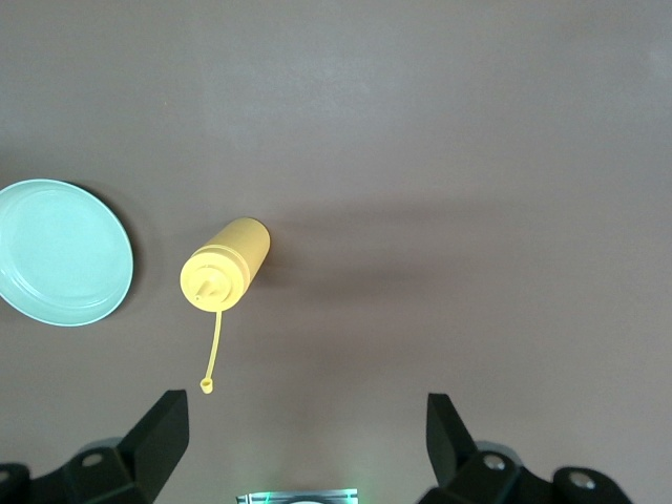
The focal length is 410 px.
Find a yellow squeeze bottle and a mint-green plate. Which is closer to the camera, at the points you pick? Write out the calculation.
Yellow squeeze bottle: at (215, 277), depth ≈ 38.0 cm
Mint-green plate: at (66, 254), depth ≈ 54.4 cm
Depths: 38.0 < 54.4
Closer to the camera: yellow squeeze bottle
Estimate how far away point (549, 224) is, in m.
0.542
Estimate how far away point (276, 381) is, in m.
0.606
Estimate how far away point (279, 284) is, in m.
0.563
